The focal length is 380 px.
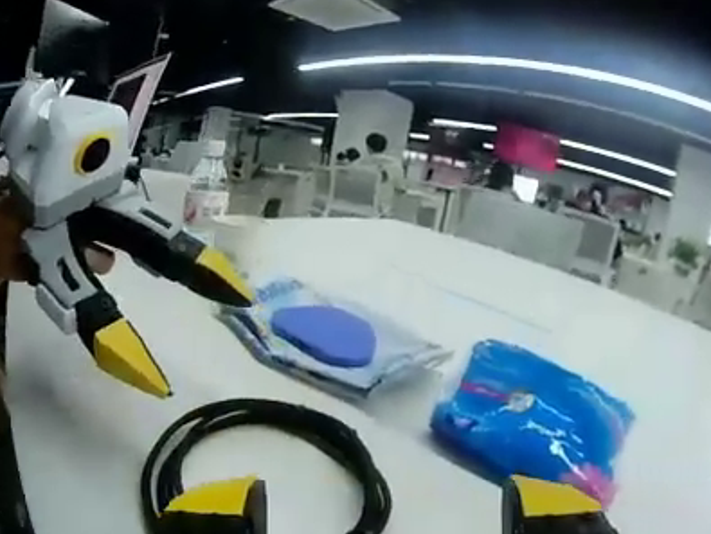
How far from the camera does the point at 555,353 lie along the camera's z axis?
407mm

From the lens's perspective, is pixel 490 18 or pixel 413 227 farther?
pixel 490 18

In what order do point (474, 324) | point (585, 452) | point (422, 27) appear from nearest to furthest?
point (585, 452), point (474, 324), point (422, 27)

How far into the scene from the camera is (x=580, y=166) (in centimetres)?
437.4

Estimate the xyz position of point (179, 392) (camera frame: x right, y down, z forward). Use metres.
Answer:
(-0.128, 0.087, 0.243)

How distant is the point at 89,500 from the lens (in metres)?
0.134

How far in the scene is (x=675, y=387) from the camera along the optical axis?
1.148ft

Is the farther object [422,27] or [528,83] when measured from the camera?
[528,83]

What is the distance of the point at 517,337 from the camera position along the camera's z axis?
1.438 ft

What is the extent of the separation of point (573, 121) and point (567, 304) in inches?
187.21

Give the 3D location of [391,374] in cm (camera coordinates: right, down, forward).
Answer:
(2.6, 7.7, 26.4)

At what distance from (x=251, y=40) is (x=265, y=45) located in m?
0.221

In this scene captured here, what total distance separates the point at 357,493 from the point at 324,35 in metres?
4.585

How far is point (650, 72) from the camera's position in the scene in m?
2.484

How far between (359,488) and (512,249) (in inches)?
50.04

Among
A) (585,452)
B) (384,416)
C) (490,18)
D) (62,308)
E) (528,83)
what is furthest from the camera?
(528,83)

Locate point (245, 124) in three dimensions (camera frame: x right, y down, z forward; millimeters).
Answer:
(-1523, -2000, 4922)

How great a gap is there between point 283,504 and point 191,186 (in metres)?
0.401

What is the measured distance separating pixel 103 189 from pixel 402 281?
1.494ft

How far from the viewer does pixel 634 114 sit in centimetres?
360.6

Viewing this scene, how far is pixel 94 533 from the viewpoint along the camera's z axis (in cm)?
11.7

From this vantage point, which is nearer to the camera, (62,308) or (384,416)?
(62,308)

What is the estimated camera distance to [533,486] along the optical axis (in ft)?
0.297
